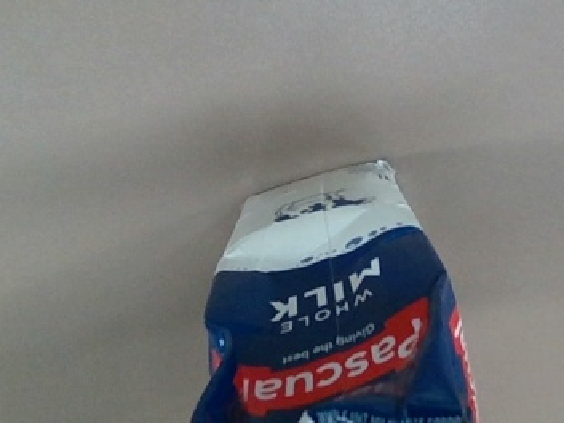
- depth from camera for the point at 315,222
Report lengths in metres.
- 0.178 metres
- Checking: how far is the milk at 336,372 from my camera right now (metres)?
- 0.119 metres
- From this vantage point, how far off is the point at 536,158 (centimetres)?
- 28.8 centimetres
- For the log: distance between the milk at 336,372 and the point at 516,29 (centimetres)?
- 21.7 centimetres
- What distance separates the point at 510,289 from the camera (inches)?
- 12.1 inches
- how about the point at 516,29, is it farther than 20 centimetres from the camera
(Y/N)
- Y
